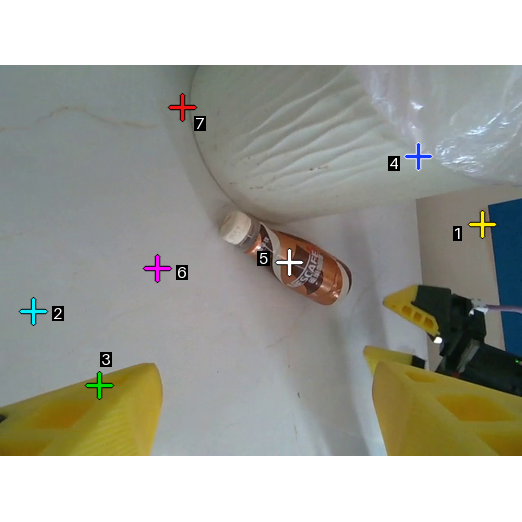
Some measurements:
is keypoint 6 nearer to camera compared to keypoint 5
Yes.

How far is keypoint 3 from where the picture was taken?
0.077 meters.

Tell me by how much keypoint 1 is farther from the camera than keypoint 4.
0.509 meters.

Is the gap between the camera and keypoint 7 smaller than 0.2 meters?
No.

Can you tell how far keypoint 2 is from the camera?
0.215 meters.

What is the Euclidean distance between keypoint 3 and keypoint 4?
0.187 meters.

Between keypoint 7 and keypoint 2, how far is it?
0.228 meters.

